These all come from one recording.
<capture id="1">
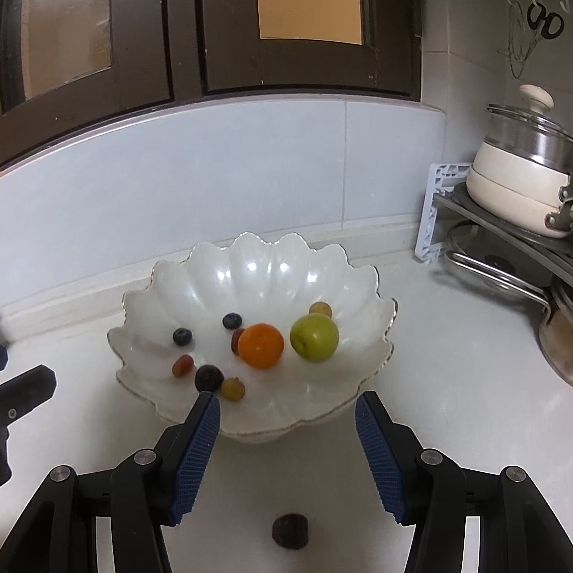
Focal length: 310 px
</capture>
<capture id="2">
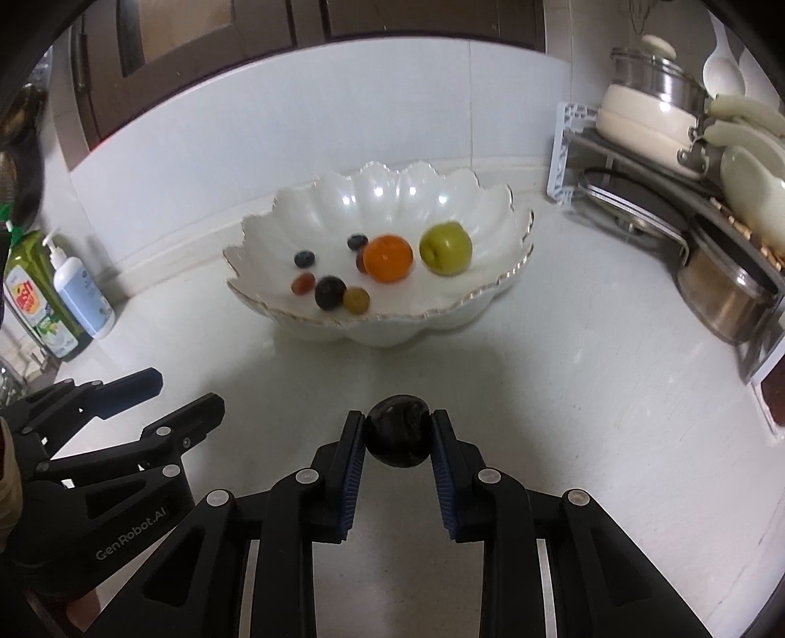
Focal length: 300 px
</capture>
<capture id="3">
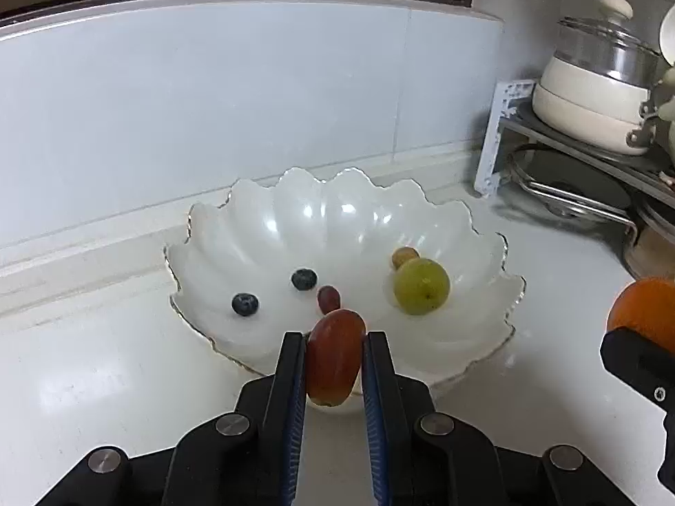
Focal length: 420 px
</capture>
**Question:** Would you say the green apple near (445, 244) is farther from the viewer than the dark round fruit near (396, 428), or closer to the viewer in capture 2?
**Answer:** farther

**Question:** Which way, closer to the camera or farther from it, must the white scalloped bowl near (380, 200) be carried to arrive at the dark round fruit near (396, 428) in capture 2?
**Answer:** closer

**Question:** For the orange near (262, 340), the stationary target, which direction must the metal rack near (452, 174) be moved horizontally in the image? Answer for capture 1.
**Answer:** left

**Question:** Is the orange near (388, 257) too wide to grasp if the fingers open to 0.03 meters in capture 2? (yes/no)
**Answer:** yes

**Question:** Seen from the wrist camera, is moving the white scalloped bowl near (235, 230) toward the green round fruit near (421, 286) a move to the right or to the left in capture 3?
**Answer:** right

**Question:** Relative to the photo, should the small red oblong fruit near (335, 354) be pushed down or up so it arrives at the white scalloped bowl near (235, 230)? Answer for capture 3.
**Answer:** up

